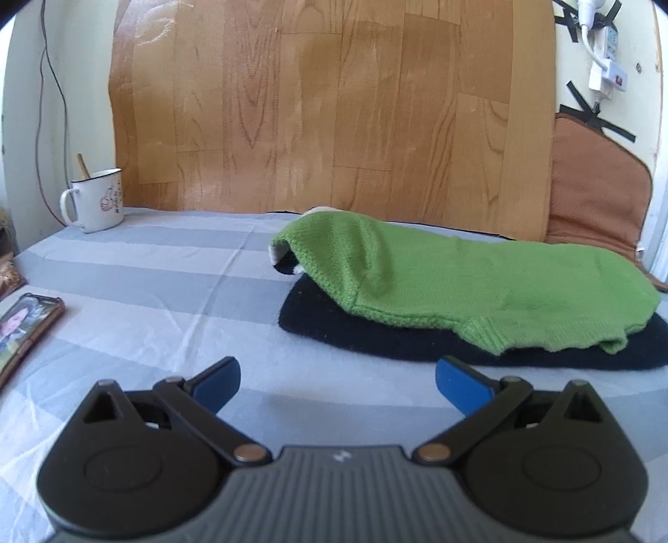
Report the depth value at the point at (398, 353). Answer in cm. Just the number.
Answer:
17.7
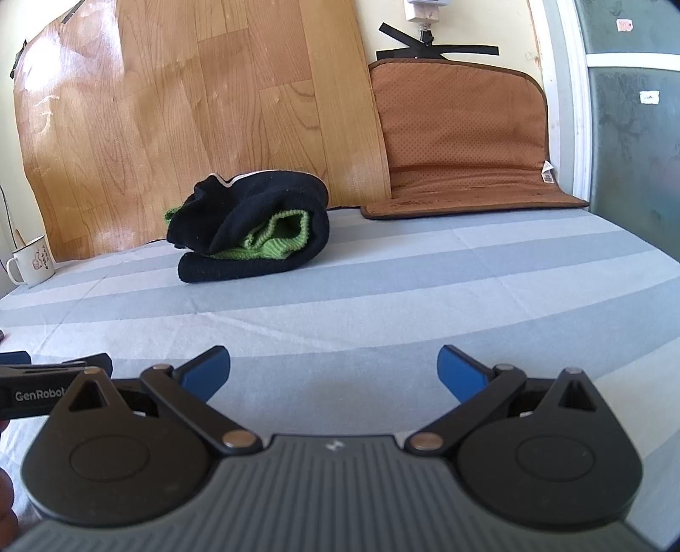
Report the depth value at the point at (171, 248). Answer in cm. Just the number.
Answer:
44.2
